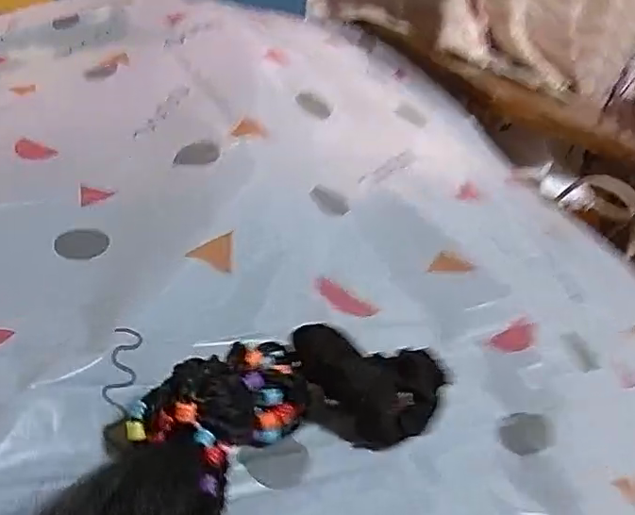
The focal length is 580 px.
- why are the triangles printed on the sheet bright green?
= they're orange and pinkish red, not green
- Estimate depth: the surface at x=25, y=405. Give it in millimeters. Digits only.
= 201
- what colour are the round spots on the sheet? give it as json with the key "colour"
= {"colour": "grey"}
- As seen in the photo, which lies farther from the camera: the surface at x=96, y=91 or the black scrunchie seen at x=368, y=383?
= surface at x=96, y=91
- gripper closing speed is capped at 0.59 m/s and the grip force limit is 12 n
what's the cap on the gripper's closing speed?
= the closing speed is capped at 0.59 m/s.
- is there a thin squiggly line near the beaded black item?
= yes, there is
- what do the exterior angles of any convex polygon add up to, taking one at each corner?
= they always add up to 360 degrees.
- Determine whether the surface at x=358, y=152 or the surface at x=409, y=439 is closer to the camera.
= surface at x=409, y=439
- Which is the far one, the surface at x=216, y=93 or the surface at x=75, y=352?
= surface at x=216, y=93
